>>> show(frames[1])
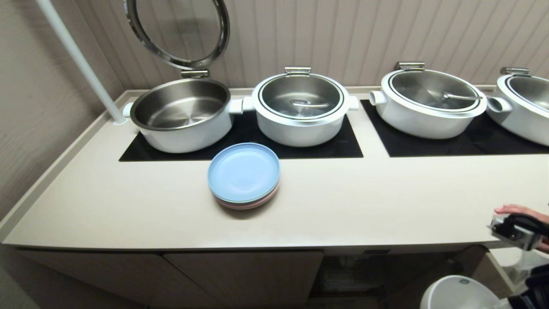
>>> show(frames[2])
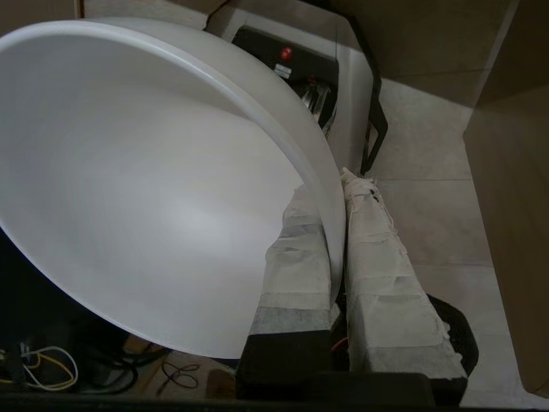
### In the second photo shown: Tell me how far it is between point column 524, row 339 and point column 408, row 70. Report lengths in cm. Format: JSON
{"value_cm": 85.9}

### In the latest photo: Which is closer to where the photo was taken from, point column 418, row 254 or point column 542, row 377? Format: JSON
{"value": "point column 542, row 377"}

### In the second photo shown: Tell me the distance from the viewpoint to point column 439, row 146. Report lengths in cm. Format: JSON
{"value_cm": 112.1}

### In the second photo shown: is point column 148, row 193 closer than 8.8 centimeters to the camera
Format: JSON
{"value": false}

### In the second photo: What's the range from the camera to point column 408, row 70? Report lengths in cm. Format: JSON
{"value_cm": 104.9}

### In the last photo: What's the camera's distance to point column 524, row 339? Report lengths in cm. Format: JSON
{"value_cm": 39.4}

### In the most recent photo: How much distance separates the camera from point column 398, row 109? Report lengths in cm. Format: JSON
{"value_cm": 111.1}

